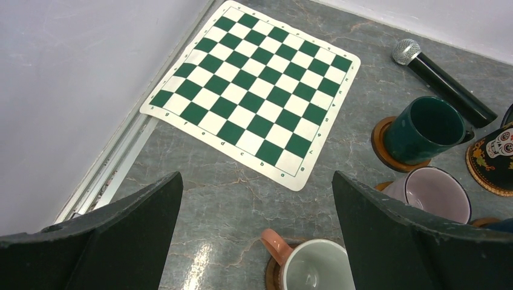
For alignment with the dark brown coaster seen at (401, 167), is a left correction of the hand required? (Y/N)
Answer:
N
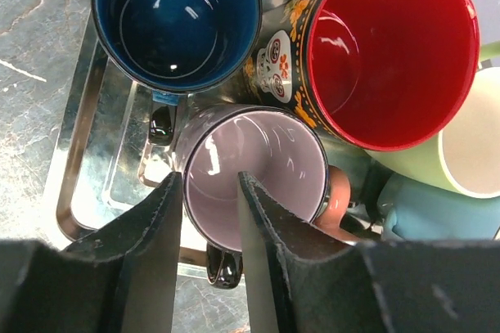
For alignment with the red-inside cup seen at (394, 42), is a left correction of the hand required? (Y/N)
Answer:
N
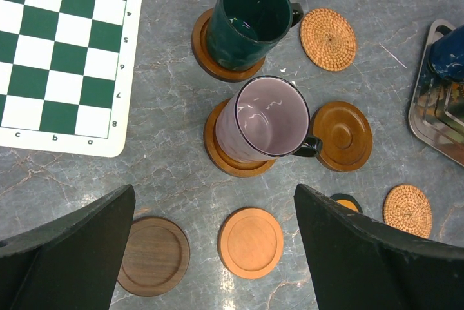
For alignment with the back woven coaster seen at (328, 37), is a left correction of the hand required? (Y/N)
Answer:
N
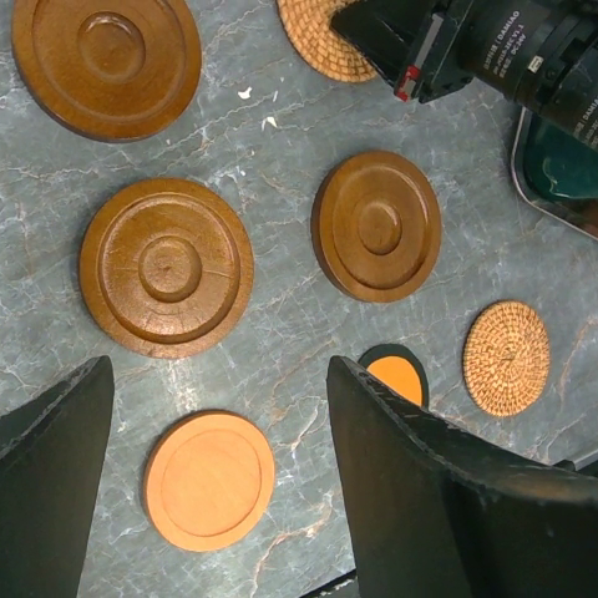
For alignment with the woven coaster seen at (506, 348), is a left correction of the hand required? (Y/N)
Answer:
N
